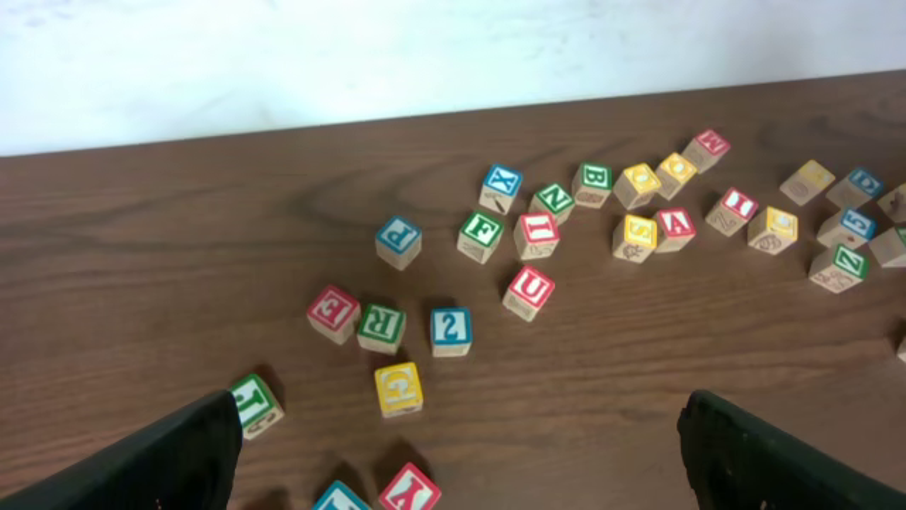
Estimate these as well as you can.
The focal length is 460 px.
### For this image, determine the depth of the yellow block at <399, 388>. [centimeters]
33.0 centimeters.

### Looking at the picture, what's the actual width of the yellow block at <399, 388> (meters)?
It's about 0.031 meters across.

